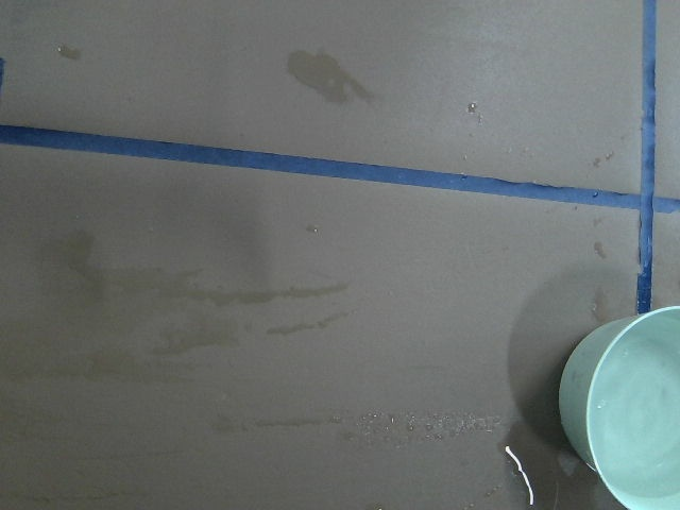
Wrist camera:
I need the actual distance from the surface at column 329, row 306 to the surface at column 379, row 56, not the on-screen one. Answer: 0.152m.
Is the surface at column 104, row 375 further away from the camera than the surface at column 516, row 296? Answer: No.
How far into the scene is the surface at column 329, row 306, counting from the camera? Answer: 0.285m.
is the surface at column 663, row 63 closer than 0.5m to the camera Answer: Yes.
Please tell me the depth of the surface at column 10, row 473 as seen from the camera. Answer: 0.254m.
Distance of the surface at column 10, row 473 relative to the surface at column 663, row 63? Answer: 0.462m.
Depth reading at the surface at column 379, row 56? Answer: 0.297m.
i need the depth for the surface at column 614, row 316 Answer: 0.315m.
